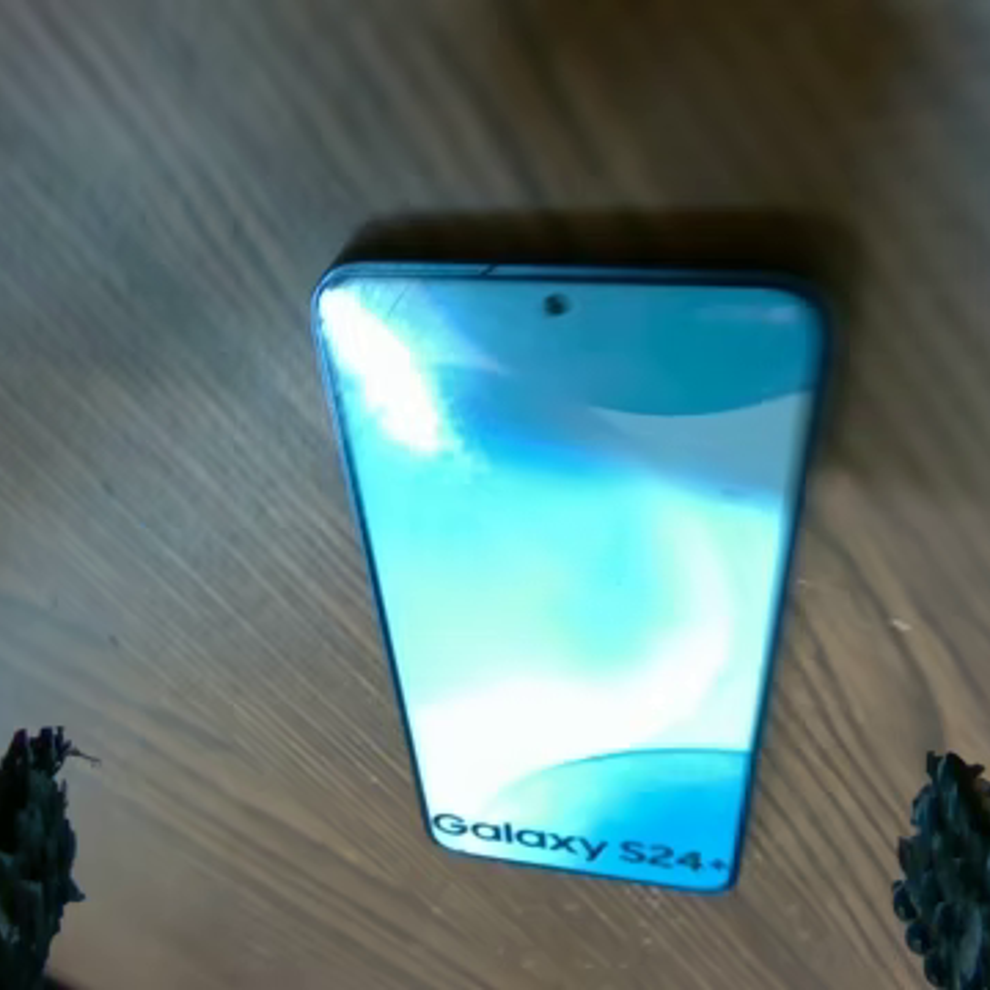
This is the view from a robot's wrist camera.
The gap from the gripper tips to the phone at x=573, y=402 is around sixty-four millimetres.
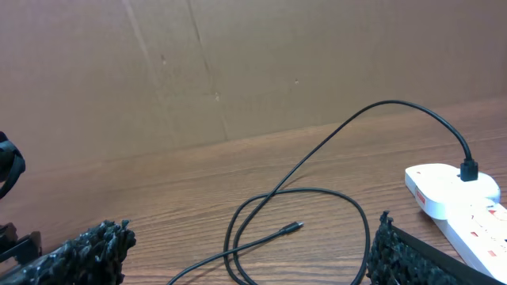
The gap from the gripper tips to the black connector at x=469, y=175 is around two hundred seventy-eight millimetres.
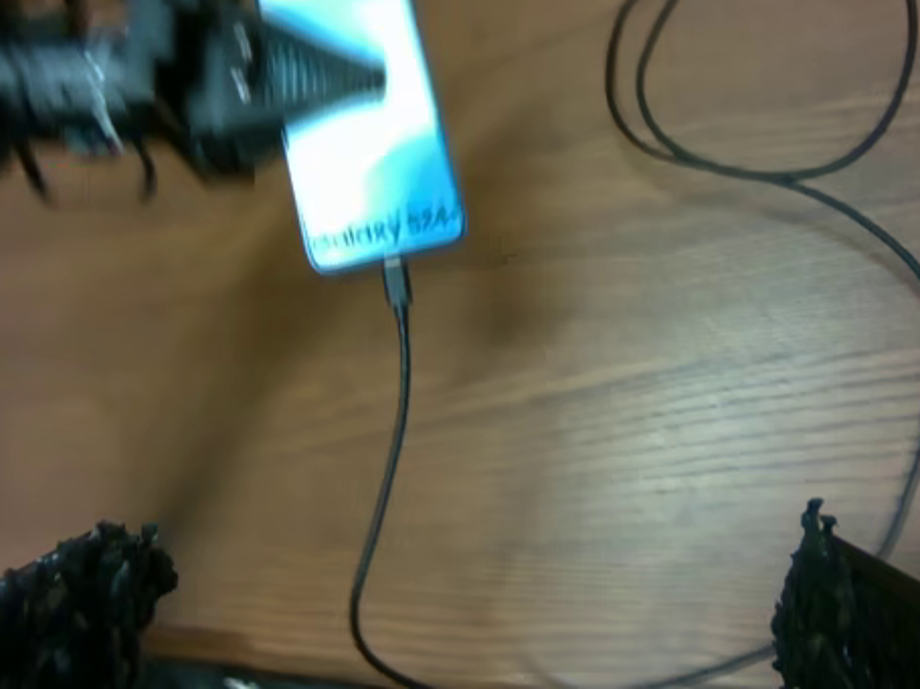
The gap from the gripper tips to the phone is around two hundred forty-nine millimetres.
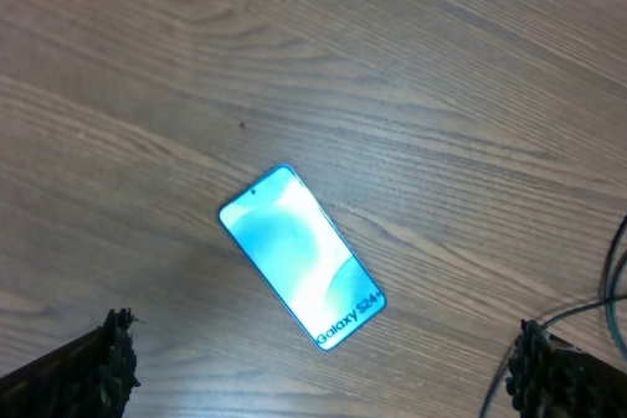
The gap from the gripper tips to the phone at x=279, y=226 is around two hundred fifty-four millimetres.
